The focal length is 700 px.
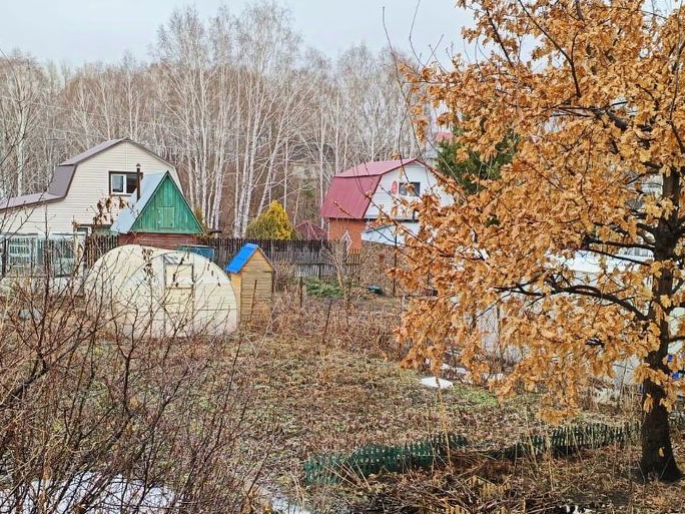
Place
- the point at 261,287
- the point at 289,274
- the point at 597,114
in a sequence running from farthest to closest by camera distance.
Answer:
the point at 289,274 → the point at 261,287 → the point at 597,114

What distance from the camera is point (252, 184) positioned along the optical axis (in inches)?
1420

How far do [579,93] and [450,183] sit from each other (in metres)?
1.36

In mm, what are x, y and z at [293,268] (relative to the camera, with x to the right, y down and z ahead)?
(-1685, 393, 24011)

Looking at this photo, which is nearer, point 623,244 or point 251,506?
point 251,506

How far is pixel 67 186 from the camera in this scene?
26.7 m

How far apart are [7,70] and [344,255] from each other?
26873 mm

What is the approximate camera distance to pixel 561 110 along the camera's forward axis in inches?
252

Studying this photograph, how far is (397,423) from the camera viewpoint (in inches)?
348

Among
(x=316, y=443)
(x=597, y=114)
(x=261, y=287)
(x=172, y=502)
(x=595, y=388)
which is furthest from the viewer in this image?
(x=261, y=287)

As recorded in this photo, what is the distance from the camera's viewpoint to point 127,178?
27762 millimetres

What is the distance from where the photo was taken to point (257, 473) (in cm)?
400

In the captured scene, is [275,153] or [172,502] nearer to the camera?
[172,502]

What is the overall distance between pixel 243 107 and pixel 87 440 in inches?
1332

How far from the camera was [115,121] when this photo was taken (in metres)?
39.8

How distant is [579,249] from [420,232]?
4.98 feet

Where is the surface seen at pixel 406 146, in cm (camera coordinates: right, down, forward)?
(284, -494, 3177)

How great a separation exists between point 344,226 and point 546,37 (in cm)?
2686

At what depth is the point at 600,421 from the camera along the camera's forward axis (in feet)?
31.4

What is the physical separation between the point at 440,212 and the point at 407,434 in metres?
3.12

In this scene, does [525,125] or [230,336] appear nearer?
[525,125]

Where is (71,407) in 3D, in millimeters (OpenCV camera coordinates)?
(-1437, 797, 3629)

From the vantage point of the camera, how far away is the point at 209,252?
19525 mm
